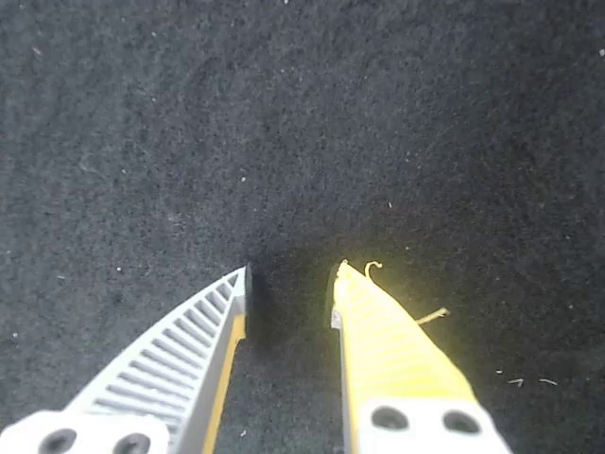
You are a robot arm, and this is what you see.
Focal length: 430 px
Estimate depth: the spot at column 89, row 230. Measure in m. Roughly 0.120 m.
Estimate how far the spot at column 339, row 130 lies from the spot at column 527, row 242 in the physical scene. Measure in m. Roughly 0.060 m in a straight line.
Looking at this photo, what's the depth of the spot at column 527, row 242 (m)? The camera is 0.118 m from the spot at column 527, row 242.
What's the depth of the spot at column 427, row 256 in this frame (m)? Around 0.118 m.
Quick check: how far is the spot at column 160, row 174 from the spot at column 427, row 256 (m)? I get 0.076 m.
